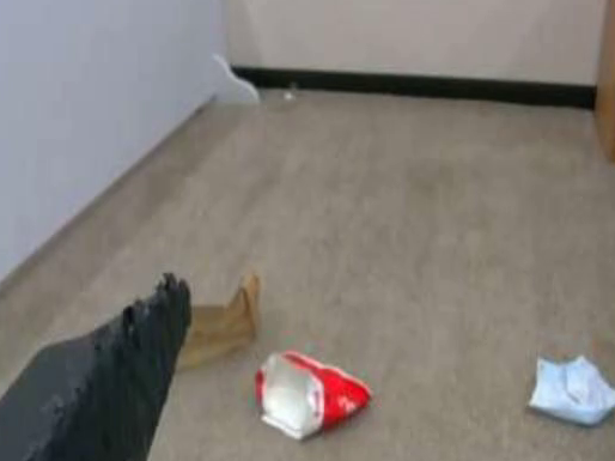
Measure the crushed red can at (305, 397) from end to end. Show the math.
Actual size ≈ 13.6 cm
Edge pixels: (258, 374), (347, 418)
Size in the image = √((347 − 258)² + (418 − 374)²) = 99 px
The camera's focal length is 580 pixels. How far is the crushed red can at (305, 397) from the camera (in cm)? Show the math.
Depth = focal length × actual size ÷ size in the image = 580 × 13.6 ÷ 99 = 79.7 cm
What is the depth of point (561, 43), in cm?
161.4
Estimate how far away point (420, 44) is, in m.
1.686
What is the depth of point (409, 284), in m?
1.043
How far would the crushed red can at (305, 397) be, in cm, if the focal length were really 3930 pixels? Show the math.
Depth = focal length × actual size ÷ size in the image = 3930 × 13.6 ÷ 99 = 539.9 cm
